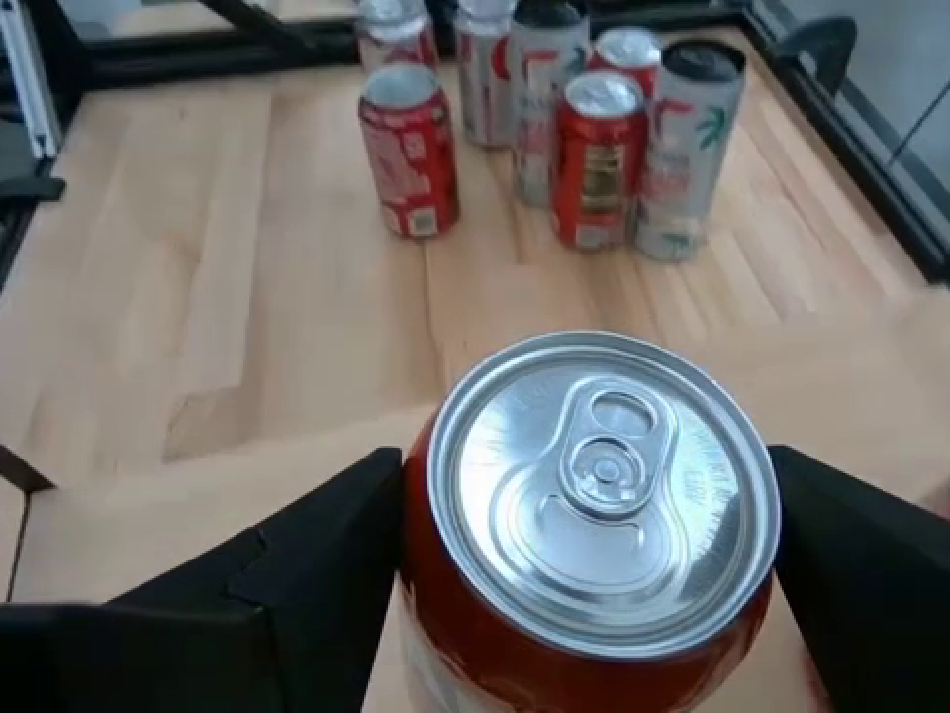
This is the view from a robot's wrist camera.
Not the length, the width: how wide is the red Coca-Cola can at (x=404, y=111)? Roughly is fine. 6 centimeters
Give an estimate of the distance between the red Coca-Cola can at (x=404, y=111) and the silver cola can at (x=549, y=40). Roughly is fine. 11 centimeters
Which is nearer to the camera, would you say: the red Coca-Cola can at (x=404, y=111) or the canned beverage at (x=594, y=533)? the canned beverage
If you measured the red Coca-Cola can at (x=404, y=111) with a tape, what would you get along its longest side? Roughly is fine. 13 centimeters
